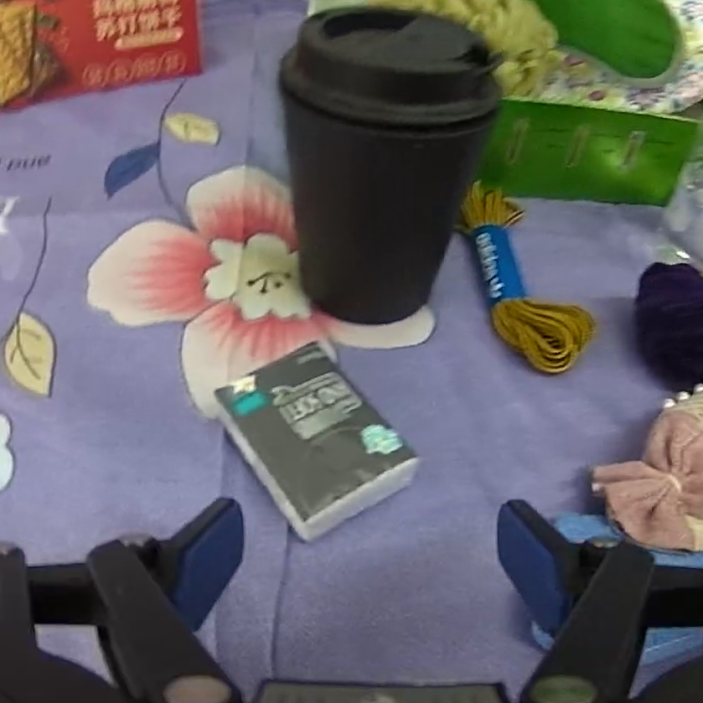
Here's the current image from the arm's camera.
direction to move the bow to reach the tissue pack, left or right: left
The direction the red cracker box located at (55, 1) must move sideways to be horizontally centred in the image is right.
Along the camera's depth axis, the black lidded cup relative to the red cracker box located at (55, 1) is closer.
The horizontal direction the black lidded cup must move in the image to reach the red cracker box located at (55, 1) is left.
With the red cracker box located at (55, 1) as reference, camera depth of the bow: closer.
In distance from the camera, the tissue pack compared with the red cracker box located at (55, 1) is closer.
